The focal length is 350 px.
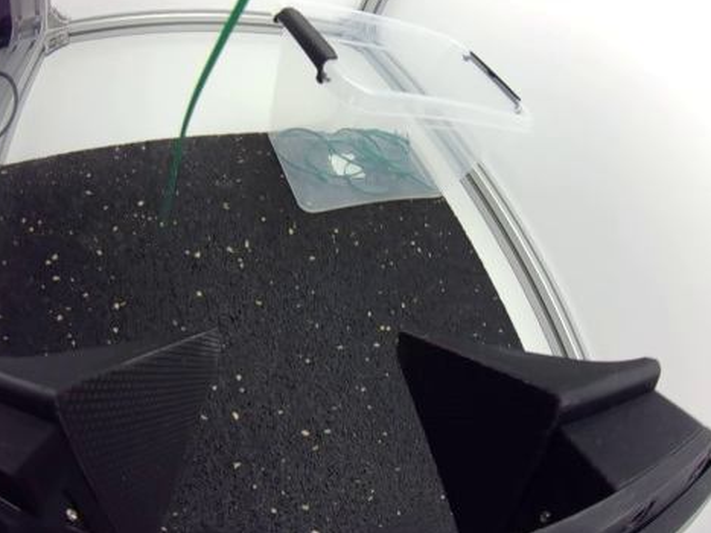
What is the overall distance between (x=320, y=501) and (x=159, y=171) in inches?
14.28

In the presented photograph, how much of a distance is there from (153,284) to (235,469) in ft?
0.571

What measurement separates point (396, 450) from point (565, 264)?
377mm

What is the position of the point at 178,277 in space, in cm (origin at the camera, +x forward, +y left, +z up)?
(28.1, 15.7, -1.2)

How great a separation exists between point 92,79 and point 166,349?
0.542 metres

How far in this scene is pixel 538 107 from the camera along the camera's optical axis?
441 mm

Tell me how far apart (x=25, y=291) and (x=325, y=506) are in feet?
1.064

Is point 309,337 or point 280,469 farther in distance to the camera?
point 309,337

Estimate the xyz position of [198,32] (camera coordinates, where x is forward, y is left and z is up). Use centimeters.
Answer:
(50.6, 29.1, 45.3)

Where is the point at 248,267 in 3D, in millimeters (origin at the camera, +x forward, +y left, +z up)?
(315, 100, -1)

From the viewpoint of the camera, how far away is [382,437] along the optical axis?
0.287m

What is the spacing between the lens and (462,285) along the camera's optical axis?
0.418 metres

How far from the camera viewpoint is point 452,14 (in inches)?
19.93

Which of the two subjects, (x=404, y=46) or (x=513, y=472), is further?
(x=404, y=46)

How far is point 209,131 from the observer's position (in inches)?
15.26

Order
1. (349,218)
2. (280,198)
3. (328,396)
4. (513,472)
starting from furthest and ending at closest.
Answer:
(349,218) → (280,198) → (328,396) → (513,472)

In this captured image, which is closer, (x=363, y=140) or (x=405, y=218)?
(x=363, y=140)

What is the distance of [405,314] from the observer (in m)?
0.363

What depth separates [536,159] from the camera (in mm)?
472

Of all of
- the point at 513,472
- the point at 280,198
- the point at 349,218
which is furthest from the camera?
the point at 349,218

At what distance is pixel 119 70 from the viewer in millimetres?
381

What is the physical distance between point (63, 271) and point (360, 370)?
0.292 metres

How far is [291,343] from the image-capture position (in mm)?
298
